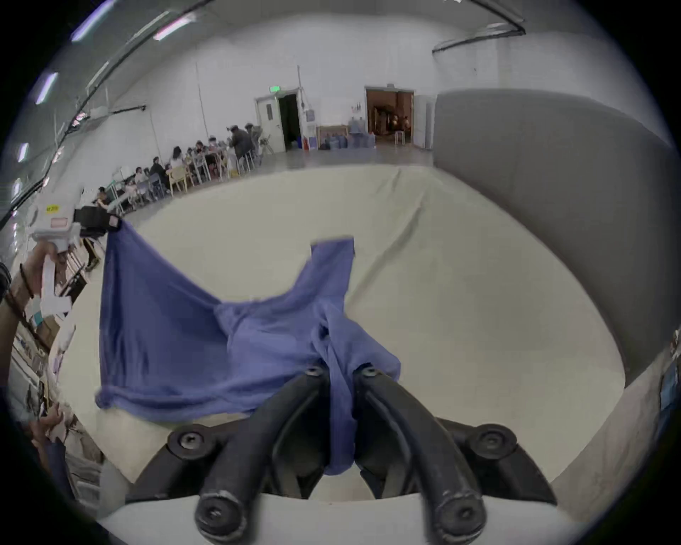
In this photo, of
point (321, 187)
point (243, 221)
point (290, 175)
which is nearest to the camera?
point (243, 221)

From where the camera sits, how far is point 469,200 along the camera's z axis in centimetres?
66.7

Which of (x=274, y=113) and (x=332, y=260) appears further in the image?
(x=274, y=113)

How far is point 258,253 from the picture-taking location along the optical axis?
0.471m

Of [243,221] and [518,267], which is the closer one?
[518,267]

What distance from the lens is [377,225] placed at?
0.531m

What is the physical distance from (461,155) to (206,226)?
47.91 inches

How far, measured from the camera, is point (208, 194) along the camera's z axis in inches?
41.13

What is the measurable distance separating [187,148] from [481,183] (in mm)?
8690

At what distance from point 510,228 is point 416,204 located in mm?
340

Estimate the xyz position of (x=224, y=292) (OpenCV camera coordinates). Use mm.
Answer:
(-242, 41, 375)

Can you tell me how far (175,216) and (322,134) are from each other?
5.914 metres

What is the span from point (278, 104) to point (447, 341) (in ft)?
24.753

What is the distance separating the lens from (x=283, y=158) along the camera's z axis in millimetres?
4962

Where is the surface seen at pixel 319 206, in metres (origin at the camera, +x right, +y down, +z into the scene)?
(-0.071, -0.225, 0.658)

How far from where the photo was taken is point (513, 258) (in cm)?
39.3

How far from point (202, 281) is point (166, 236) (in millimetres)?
518

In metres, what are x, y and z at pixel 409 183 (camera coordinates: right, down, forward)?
(0.311, -0.402, 0.817)

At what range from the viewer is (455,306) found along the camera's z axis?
31.3 centimetres

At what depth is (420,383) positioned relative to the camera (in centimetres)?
22.6

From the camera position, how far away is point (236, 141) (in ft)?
11.497

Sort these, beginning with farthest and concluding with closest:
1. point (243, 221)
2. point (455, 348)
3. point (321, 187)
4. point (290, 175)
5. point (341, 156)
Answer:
point (341, 156)
point (290, 175)
point (321, 187)
point (243, 221)
point (455, 348)

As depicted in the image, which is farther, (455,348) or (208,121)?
(208,121)
